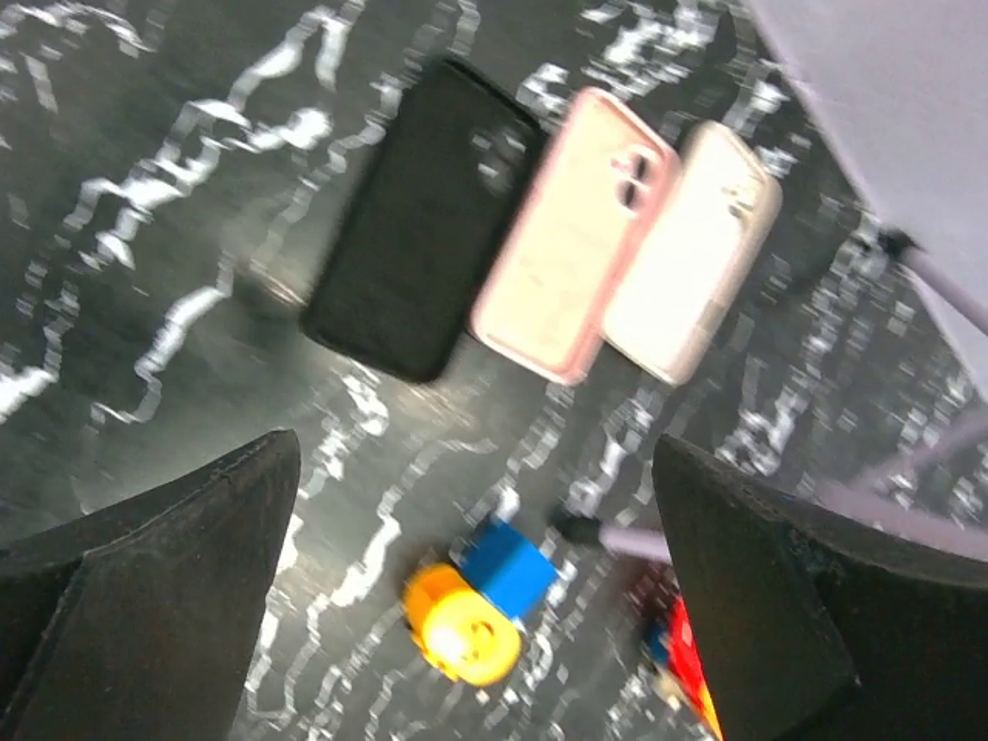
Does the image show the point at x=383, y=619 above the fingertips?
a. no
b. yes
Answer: a.
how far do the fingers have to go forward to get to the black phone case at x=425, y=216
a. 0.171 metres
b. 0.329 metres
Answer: a.
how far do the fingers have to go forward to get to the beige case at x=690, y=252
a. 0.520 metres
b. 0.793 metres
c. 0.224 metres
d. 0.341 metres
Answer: c.
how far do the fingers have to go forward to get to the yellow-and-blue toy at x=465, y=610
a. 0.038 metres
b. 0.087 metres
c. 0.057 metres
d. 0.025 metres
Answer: d.
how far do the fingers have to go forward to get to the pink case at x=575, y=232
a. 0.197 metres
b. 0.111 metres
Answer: a.
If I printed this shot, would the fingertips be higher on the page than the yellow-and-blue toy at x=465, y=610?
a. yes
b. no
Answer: a.
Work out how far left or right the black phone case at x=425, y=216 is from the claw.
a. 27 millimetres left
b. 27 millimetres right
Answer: a.
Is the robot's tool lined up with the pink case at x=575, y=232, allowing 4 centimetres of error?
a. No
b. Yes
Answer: a.
